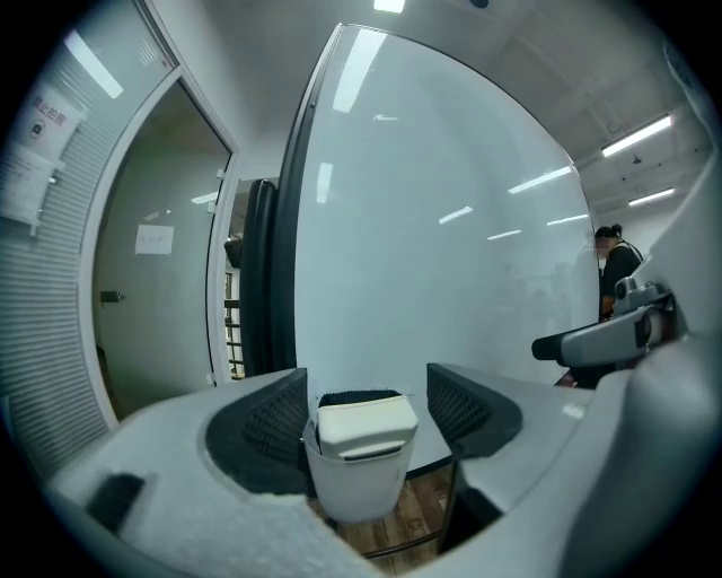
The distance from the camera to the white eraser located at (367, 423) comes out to 8 centimeters.
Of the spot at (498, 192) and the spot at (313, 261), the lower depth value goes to the spot at (313, 261).
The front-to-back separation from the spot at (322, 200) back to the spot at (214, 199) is 96 centimeters.
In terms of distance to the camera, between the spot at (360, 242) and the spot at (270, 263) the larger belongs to the spot at (360, 242).
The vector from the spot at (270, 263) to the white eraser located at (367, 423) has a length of 12 centimeters.
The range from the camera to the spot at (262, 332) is 11 centimeters.
